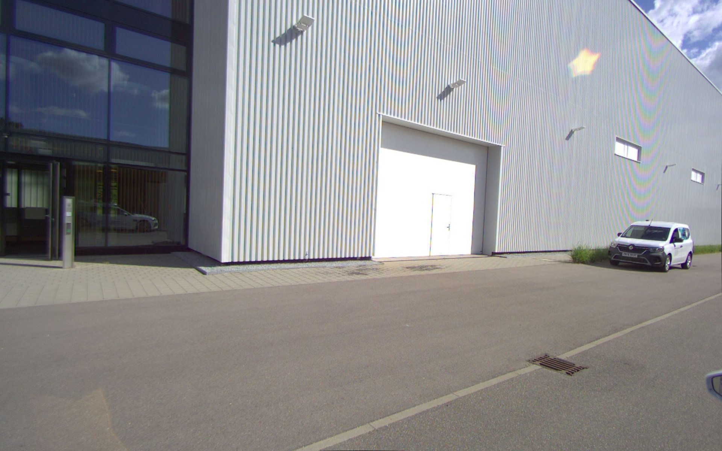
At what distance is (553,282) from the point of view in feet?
31.1

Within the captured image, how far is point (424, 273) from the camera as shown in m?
9.50

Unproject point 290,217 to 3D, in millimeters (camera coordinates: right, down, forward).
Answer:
(-1951, -285, 9819)

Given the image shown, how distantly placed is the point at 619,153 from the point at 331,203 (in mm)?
21100

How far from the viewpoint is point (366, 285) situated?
7713 millimetres

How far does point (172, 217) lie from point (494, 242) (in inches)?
474

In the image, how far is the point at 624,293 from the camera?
8525 millimetres

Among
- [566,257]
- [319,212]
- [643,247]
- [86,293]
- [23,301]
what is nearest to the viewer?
[23,301]

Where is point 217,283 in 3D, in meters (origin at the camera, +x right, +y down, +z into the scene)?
(-2.78, 1.01, 7.06)

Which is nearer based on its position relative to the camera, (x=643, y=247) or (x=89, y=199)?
(x=89, y=199)

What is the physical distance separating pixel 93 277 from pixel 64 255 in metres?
1.93

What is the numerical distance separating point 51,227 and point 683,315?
546 inches

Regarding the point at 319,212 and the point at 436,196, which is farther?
the point at 436,196

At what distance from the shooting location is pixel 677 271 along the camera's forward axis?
13.0 metres

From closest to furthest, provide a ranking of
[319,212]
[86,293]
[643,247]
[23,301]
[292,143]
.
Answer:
[23,301] < [86,293] < [292,143] < [319,212] < [643,247]

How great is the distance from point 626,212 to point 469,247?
15309 mm

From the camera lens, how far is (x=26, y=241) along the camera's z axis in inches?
478

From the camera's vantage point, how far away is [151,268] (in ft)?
27.1

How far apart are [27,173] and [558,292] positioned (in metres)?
26.9

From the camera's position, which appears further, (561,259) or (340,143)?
(561,259)

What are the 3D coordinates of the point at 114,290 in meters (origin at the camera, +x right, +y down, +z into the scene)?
(-4.10, 0.98, 6.08)

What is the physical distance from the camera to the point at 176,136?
1319 centimetres

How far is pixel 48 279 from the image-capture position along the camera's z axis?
21.6 ft
